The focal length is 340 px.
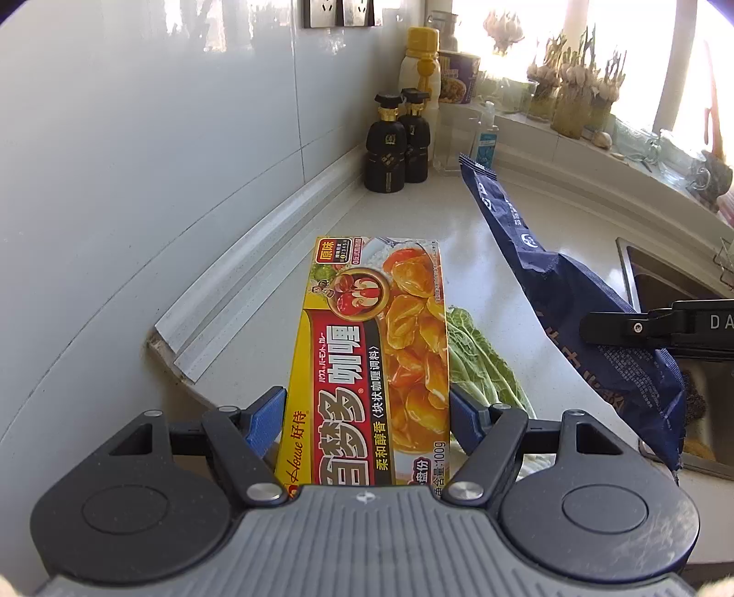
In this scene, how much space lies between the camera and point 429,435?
125 millimetres

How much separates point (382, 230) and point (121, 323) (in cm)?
31.0

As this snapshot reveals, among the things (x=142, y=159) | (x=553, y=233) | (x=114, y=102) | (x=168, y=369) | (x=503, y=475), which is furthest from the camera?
(x=553, y=233)

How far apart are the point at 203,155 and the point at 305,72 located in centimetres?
15.5

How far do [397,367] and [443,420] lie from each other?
2.9 cm

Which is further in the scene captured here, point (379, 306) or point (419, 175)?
point (419, 175)

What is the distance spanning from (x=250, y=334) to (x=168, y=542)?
0.278m

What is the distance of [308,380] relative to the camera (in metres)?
0.138

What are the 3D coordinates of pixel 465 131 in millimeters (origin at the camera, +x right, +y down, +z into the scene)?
(175, -306, 494)

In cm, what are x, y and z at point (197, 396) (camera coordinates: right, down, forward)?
(-14.7, 7.2, 27.5)

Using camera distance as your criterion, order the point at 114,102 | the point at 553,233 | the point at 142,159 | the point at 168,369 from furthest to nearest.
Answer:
1. the point at 553,233
2. the point at 168,369
3. the point at 142,159
4. the point at 114,102

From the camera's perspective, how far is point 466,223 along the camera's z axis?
0.430 m

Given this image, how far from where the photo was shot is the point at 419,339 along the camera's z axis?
144mm

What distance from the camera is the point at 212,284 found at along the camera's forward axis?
0.283 meters

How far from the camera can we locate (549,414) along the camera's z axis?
25.6 cm

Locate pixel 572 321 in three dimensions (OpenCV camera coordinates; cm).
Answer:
(12.2, 0.4, 17.1)

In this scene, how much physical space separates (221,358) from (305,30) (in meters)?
0.337

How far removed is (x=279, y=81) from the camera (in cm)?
26.3

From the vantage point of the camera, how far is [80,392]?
183 mm

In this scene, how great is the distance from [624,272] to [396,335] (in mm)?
438

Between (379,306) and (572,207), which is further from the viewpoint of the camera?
(572,207)

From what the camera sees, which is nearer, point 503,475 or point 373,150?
point 503,475

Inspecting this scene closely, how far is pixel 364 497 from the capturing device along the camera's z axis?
61 mm
